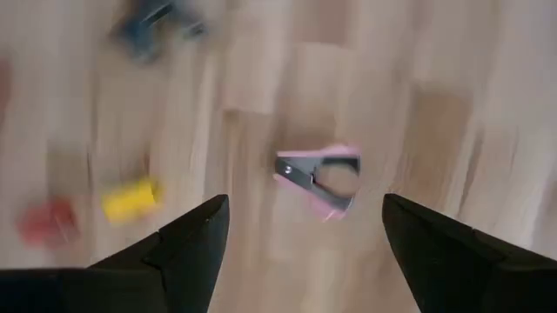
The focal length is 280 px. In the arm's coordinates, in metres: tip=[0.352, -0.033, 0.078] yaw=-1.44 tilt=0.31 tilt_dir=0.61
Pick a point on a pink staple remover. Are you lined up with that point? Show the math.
Pink staple remover: pixel (298, 164)
Going straight down, the gripper lands at: (317, 174)
Error right in the picture ≈ -0.012 m
Error up in the picture ≈ 0.007 m
Picture right, in the arm's axes = (cos(yaw), sin(yaw)) = (cos(-1.44), sin(-1.44)) = (0.130, -0.991)
Picture up, in the arm's axes = (-sin(yaw), cos(yaw)) = (0.991, 0.130)
Move = error right × picture right + error up × picture up = -0.012 × (0.130, -0.991) + 0.007 × (0.991, 0.130) = (0.005, 0.013) m
Target = tip + move = (0.352, -0.033) + (0.005, 0.013) = (0.357, -0.020) m
Length of the move = √(0.005² + 0.013²) = 0.014 m
Lined up (within 0.02 m)? 0.014 < 0.02, so yes
